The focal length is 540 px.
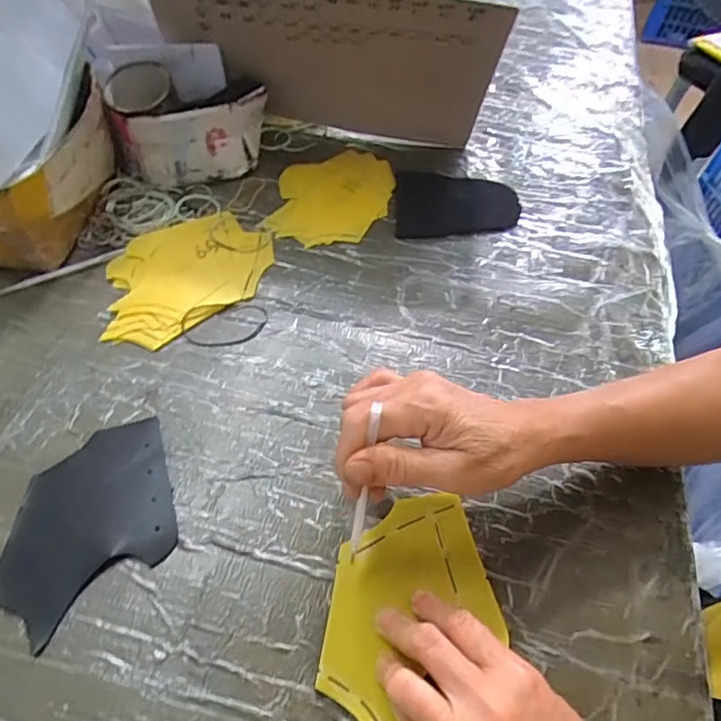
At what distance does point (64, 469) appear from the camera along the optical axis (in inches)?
14.49

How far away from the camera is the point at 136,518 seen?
1.150ft

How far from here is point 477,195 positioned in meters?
0.551

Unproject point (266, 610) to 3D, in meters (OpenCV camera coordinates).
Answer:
(-0.056, 0.150, 0.323)

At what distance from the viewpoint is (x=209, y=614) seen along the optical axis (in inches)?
12.64

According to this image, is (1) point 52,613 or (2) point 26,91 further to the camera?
(2) point 26,91

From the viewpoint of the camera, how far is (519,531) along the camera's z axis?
355mm

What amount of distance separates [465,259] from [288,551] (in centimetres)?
30.5

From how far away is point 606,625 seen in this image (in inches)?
12.67

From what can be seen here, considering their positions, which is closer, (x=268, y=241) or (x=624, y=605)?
(x=624, y=605)

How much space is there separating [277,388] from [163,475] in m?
0.102

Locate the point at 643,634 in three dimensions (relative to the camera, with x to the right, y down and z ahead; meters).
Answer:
(0.168, 0.162, 0.318)

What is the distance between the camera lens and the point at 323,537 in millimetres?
351

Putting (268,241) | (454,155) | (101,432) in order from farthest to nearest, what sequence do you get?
(454,155)
(268,241)
(101,432)

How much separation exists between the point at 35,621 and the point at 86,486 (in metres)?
0.083

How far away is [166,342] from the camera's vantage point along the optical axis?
0.435m

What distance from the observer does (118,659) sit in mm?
306

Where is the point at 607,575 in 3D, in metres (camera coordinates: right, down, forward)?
(0.155, 0.135, 0.338)

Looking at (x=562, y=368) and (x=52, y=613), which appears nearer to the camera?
(x=52, y=613)

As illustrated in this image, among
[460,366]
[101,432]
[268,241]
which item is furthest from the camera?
[268,241]

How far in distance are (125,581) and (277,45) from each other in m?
0.462

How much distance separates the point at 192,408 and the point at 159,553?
10.7cm

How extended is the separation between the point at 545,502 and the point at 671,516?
8.2 centimetres
